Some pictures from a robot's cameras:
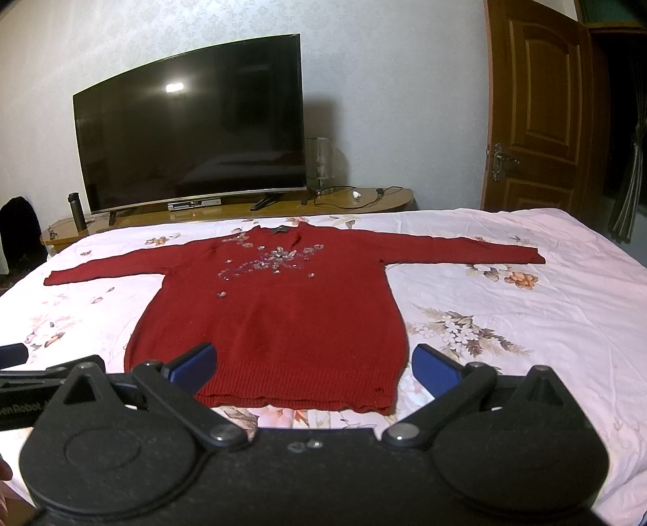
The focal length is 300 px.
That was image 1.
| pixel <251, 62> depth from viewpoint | 0.964 m |
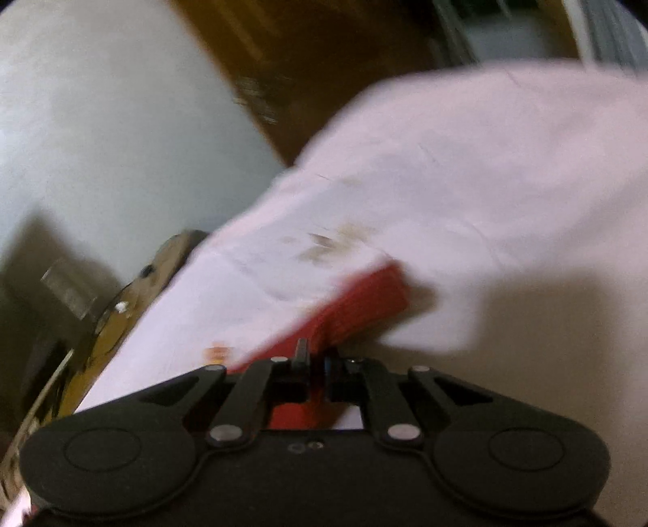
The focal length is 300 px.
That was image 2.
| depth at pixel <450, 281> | 0.156 m |
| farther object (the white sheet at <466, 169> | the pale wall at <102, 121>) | the pale wall |
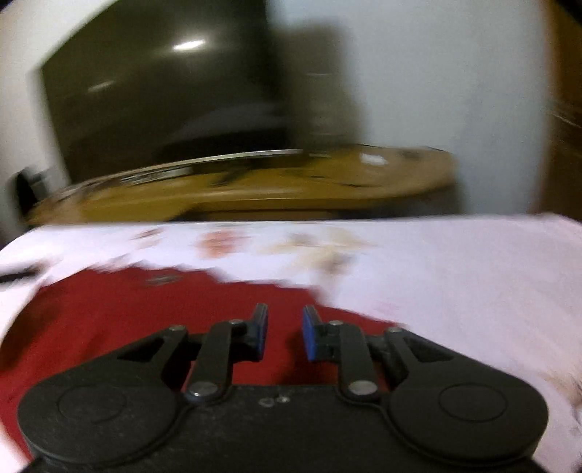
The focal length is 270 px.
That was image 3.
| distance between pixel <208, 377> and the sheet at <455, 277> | 0.256 m |
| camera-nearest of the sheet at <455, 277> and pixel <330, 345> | pixel <330, 345> |
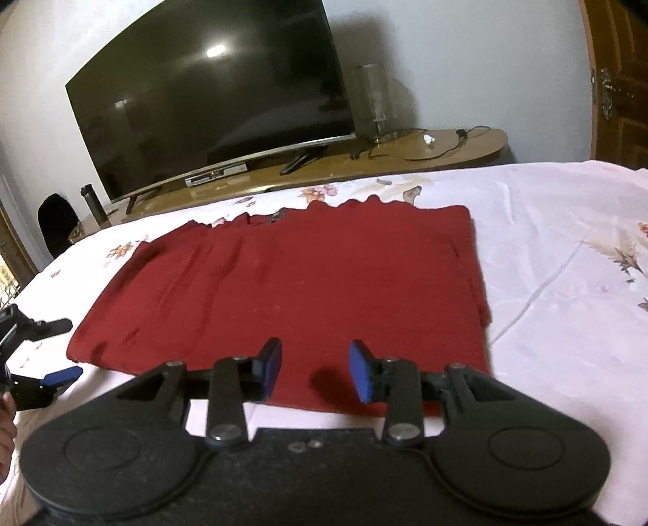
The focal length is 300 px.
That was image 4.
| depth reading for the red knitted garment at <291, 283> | 0.274 m |
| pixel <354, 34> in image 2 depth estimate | 0.909 m |
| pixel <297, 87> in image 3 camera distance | 0.725 m |
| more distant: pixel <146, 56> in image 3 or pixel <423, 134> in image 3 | pixel <423, 134> in image 3 |
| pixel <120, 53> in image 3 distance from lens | 0.603 m |
